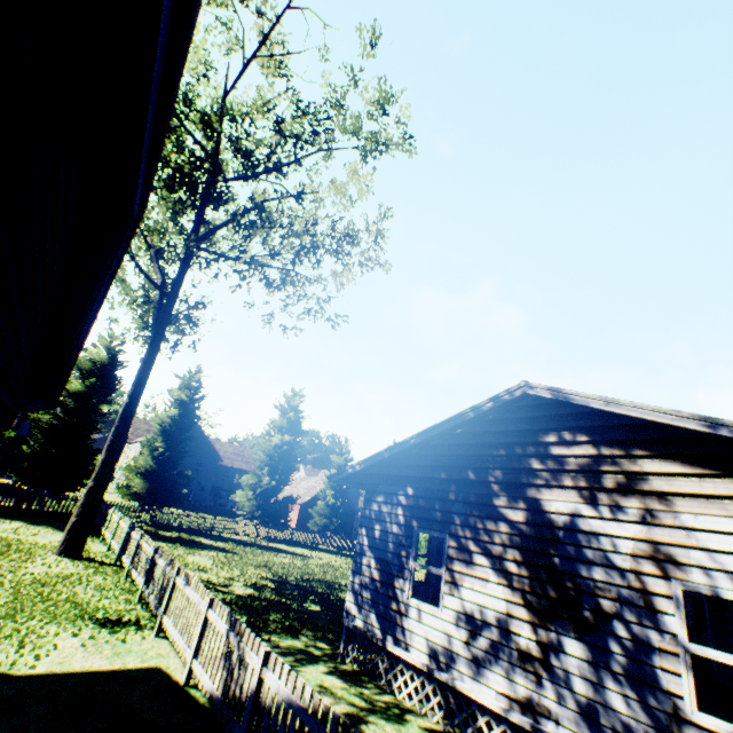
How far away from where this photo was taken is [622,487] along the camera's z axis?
618 centimetres

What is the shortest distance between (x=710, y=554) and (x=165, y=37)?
7.88 metres

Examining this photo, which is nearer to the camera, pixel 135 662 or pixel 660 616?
pixel 660 616

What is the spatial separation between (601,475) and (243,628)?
6640 mm

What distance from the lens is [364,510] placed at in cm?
1055

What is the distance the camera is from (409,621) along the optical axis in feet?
26.8

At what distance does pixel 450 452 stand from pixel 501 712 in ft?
15.4

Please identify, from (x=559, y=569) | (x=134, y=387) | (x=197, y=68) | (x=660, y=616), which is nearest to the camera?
(x=660, y=616)

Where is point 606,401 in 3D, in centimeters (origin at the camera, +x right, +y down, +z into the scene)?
(414, 60, 632)

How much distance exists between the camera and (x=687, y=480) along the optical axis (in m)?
5.60

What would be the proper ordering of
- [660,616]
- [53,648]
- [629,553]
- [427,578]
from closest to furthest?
[660,616]
[629,553]
[53,648]
[427,578]

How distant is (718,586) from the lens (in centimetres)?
495

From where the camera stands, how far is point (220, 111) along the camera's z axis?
14391 mm

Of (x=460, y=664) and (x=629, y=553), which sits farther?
(x=460, y=664)

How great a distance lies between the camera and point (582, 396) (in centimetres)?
666

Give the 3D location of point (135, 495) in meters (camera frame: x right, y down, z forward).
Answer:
(-16.71, 9.33, 26.53)

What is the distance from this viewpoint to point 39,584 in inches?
391

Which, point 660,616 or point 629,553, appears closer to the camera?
point 660,616

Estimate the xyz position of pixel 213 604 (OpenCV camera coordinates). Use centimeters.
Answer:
(-298, 463, 714)

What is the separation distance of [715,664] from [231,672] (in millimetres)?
14377

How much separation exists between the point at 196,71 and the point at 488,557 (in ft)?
57.8

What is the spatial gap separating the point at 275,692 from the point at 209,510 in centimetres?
5049

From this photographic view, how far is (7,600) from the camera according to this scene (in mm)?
8469
